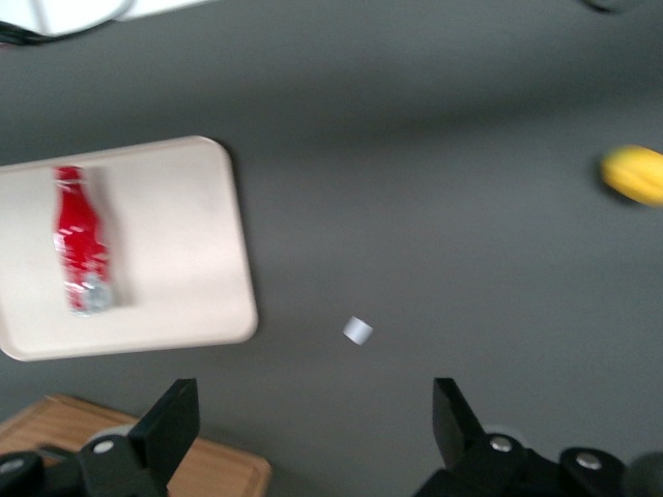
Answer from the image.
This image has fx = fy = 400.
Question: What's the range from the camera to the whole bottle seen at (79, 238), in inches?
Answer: 19.7 in

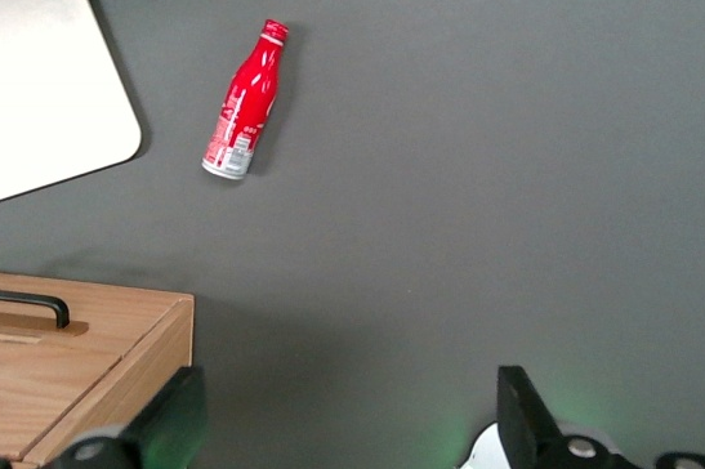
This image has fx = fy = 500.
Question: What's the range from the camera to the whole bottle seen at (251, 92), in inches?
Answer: 22.2 in

